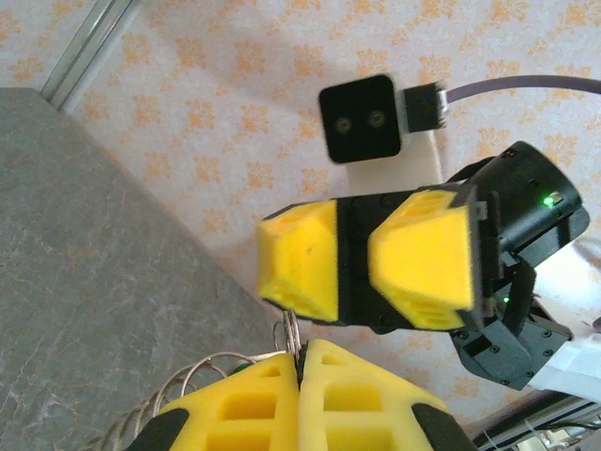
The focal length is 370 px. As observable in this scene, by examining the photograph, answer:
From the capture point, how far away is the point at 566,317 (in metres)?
0.280

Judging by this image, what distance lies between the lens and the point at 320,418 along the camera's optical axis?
0.060 metres

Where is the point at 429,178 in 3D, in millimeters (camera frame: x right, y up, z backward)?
(71, 26, -196)

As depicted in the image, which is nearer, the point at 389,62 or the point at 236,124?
the point at 389,62

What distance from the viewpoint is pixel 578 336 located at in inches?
10.27

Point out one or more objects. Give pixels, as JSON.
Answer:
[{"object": "thin metal keyring", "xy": [292, 335]}]

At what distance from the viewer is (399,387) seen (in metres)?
0.069

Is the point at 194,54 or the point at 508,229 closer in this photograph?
the point at 508,229

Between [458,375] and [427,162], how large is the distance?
0.657 m

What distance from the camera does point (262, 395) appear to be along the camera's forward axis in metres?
0.071

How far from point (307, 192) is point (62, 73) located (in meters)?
0.456

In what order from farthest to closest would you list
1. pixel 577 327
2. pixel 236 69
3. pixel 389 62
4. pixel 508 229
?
pixel 236 69, pixel 389 62, pixel 577 327, pixel 508 229

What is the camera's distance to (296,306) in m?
0.163

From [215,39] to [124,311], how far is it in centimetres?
43.4

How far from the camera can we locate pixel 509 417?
2.372 ft

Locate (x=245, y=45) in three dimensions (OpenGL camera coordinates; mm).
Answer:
(-80, 288, -585)

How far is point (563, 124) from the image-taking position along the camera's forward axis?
0.548 m

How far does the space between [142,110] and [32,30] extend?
0.586 ft
